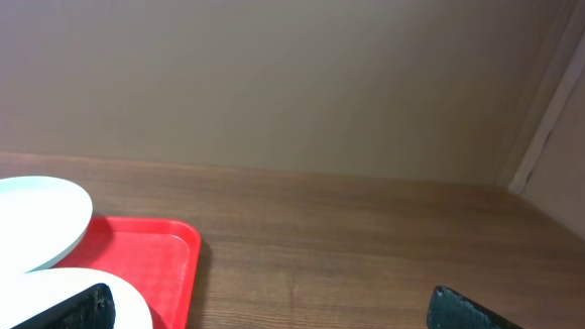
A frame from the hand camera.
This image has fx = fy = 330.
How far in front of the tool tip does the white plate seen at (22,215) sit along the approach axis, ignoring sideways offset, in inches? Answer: approximately 10.8in
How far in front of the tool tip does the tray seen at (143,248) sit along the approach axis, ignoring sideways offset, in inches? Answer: approximately 9.7in
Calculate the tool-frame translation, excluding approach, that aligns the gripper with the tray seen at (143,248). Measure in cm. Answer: 15.3cm left / 16.4cm down
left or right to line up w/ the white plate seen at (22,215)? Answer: left
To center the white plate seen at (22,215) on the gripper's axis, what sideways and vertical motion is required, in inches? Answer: 12.2in left / 5.3in down
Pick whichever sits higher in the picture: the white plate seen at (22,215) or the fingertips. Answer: the white plate seen at (22,215)
